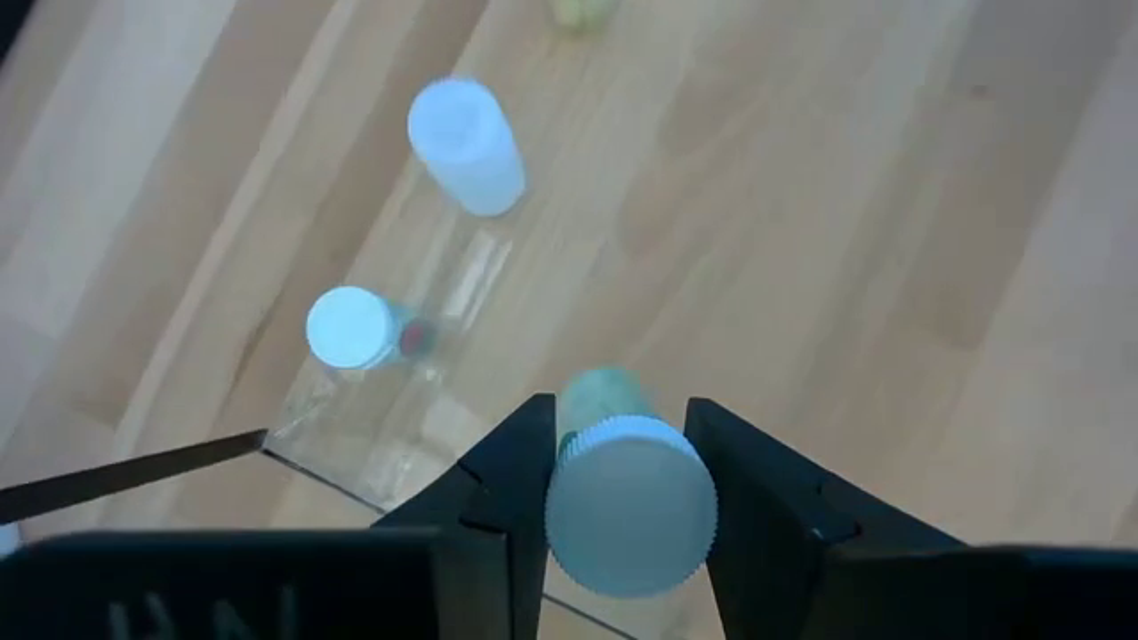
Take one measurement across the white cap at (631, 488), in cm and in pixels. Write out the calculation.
True size ≈ 2.7 cm
Edges: (631, 416), (631, 596)
Apparent size = 596 - 416 = 180 px
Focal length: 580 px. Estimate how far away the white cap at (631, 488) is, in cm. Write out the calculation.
Distance = focal length × true size / apparent size = 580 × 2.7 / 180 = 8.7 cm
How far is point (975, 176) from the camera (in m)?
0.288
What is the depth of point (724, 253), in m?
0.246
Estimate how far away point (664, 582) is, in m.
0.085
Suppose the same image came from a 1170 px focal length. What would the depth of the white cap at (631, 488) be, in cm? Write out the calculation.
Distance = focal length × true size / apparent size = 1170 × 2.7 / 180 = 17.6 cm
